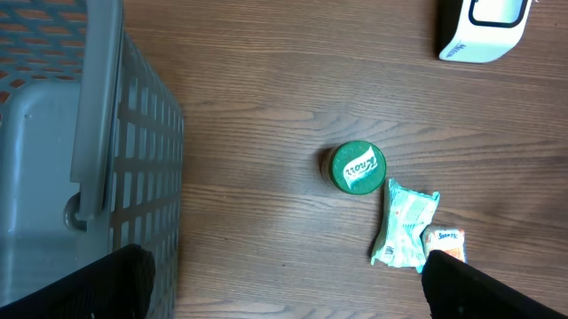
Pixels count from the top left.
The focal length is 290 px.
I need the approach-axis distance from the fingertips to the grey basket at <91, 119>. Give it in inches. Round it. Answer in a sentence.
Projected onto the approach axis, the distance from the fingertips to the grey basket at <91, 119> comes to 3 in.
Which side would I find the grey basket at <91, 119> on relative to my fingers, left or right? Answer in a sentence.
The grey basket at <91, 119> lies to the gripper's left.
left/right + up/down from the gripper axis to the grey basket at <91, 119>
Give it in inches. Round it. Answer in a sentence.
To center the grey basket at <91, 119> on the tool axis, the gripper moves 4 in left and 1 in up.
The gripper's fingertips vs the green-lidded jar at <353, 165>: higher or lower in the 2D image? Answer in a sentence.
In the 2D image, the gripper's fingertips appear lower than the green-lidded jar at <353, 165>.
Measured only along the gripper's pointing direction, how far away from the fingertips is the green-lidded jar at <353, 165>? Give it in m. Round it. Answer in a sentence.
Projected onto the approach axis, the distance from the fingertips to the green-lidded jar at <353, 165> comes to 0.23 m.
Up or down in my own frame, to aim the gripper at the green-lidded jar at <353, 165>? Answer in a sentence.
In the gripper's frame, pointing straight at the green-lidded jar at <353, 165> requires the gripper to move down.
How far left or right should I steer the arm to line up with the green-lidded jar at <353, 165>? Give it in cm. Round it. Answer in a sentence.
Measured left/right from the fingertips, the green-lidded jar at <353, 165> sits 8 cm right.
